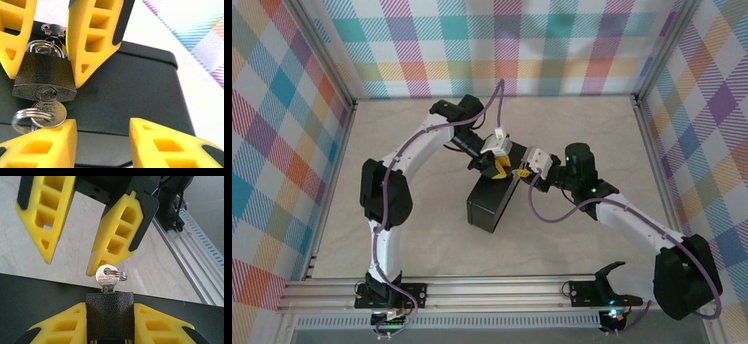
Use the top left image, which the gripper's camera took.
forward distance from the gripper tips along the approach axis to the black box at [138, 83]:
2 inches.
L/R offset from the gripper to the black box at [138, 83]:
1 inch to the right.
